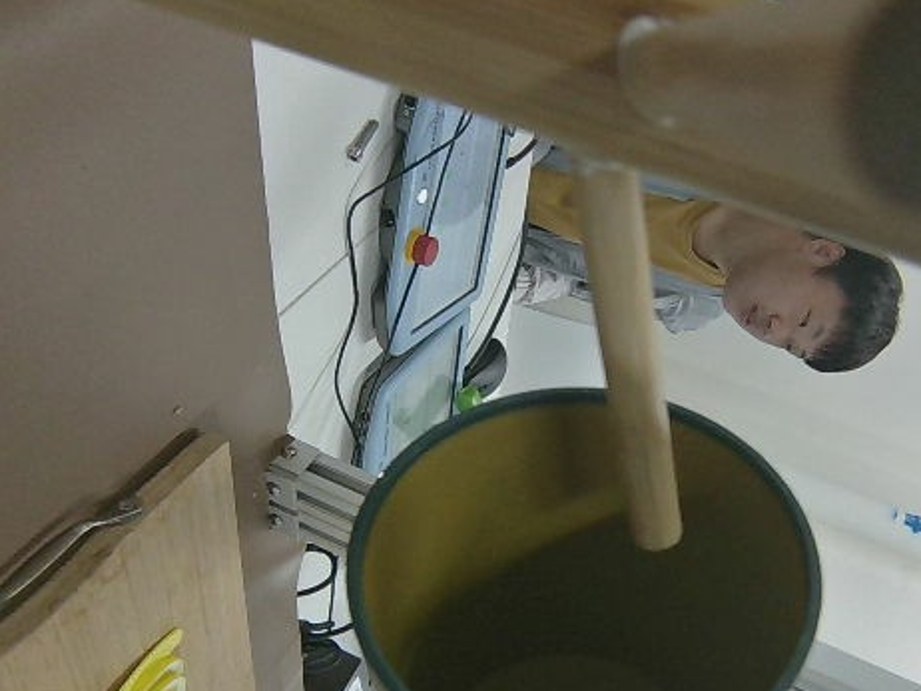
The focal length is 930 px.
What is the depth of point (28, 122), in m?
0.33
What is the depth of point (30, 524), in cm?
41.0
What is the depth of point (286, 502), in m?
0.60
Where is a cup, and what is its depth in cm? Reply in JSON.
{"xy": [583, 686], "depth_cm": 21.0}
